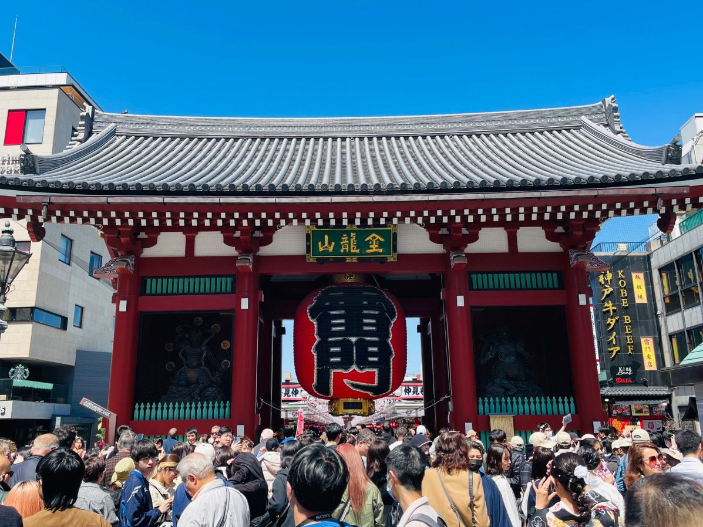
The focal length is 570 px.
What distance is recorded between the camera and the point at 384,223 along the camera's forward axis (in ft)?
42.7

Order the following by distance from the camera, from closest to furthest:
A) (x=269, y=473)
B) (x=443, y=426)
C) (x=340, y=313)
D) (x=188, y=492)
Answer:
(x=188, y=492), (x=269, y=473), (x=340, y=313), (x=443, y=426)

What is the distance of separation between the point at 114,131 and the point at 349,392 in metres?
11.7

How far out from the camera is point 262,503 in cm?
574

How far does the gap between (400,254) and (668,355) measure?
1165 inches

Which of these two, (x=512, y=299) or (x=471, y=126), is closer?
(x=512, y=299)

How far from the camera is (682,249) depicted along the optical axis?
33.8m

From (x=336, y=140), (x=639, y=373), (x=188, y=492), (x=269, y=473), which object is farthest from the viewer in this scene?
(x=639, y=373)

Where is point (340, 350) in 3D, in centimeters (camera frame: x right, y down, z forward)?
(-25, 196, 1280)

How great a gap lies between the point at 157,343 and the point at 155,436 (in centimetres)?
220

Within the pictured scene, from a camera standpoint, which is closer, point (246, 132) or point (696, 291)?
point (246, 132)

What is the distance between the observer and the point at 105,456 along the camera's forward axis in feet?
28.4

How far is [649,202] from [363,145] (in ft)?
29.2

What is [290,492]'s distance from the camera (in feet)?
10.5

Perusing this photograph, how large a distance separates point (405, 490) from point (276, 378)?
14.6m

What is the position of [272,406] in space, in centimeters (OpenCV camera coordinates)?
(-209, 380, 1509)

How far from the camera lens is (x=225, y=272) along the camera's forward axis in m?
13.7

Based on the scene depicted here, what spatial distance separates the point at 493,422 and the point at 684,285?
1067 inches

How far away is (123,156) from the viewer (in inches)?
640

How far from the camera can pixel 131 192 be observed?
39.1 ft

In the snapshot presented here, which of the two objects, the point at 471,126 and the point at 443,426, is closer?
the point at 443,426

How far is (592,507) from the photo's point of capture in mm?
4244

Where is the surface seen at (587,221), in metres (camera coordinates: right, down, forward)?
(5.43, -0.97, 13.14)
